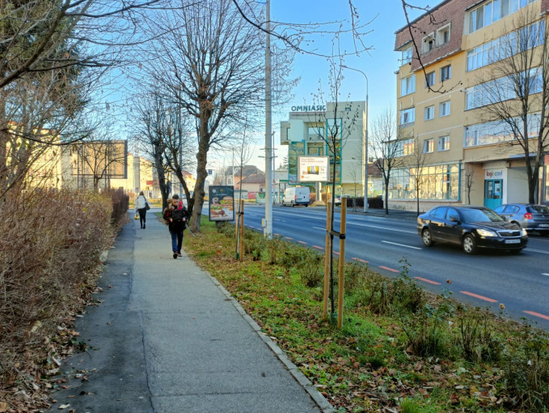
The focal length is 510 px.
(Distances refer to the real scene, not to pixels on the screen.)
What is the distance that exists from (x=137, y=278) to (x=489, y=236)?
412 inches

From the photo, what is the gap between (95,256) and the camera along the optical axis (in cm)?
1157

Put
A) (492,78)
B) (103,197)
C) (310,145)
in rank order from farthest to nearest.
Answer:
(310,145)
(492,78)
(103,197)

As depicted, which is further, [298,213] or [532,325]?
[298,213]

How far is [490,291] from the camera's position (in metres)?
9.98

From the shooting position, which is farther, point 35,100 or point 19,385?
point 35,100

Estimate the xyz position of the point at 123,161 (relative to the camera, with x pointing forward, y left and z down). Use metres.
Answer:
(35.35, 10.17, -3.01)

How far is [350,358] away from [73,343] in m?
3.23

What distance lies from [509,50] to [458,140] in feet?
40.5

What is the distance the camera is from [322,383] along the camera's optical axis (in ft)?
15.9

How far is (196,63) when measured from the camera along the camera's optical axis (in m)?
19.2

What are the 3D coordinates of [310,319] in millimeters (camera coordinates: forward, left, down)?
(7271, -525, 1620)

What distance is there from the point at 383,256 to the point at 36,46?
12711mm

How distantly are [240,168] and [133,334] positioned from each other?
48.1 feet

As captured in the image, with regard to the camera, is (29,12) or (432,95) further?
(432,95)

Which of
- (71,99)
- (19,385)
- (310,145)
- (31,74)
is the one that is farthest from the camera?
(310,145)

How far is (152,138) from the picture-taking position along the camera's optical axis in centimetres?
3222

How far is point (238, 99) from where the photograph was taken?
19731 mm

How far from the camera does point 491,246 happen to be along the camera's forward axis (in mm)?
15272

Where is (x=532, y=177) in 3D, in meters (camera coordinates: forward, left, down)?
(28.03, -14.51, -1.62)

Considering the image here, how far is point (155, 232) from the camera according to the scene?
24.0m

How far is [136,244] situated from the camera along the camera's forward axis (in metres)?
18.2

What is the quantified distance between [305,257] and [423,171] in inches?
1432
